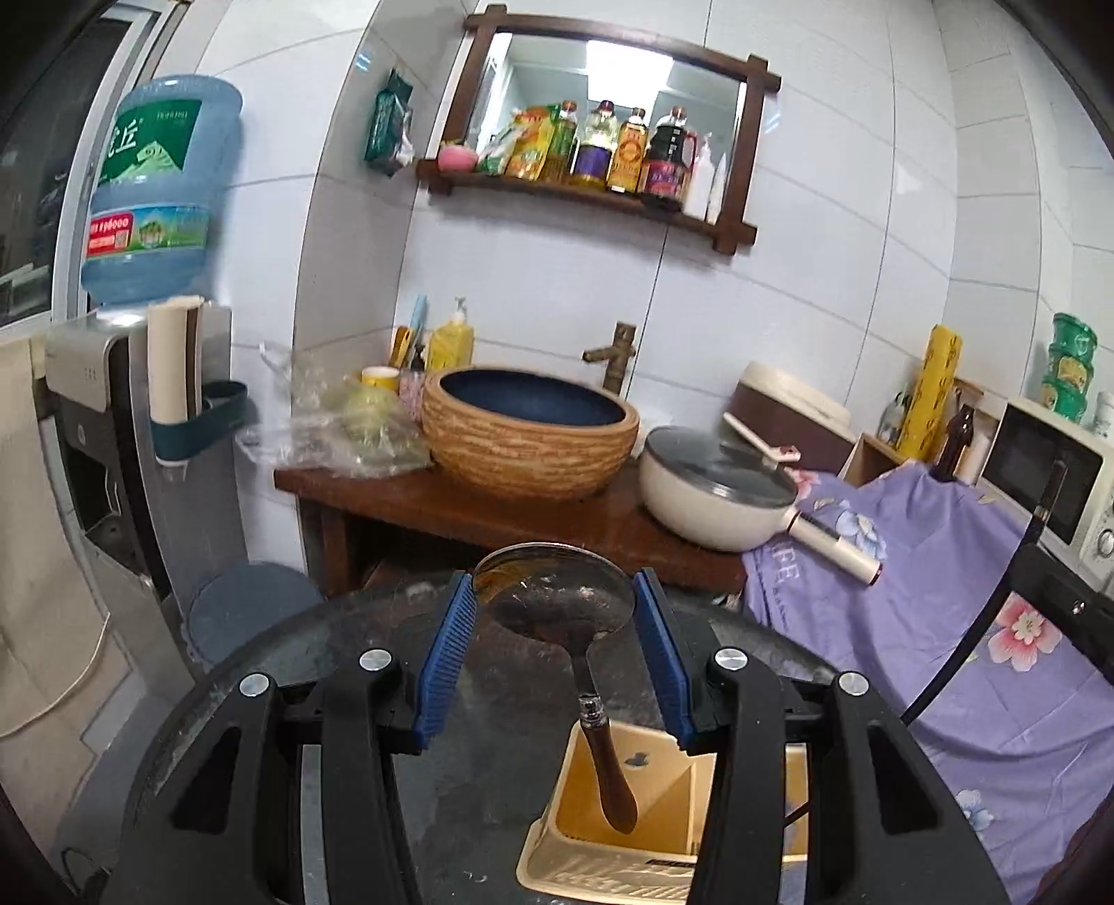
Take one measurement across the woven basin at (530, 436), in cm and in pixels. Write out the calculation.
Real size ≈ 34.1 cm
Opposite edges: (420, 420), (630, 451)
Size in the image = √((630 − 420)² + (451 − 420)²) = 212 px
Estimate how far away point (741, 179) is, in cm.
73.6
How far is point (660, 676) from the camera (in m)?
0.083
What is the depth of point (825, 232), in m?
0.781
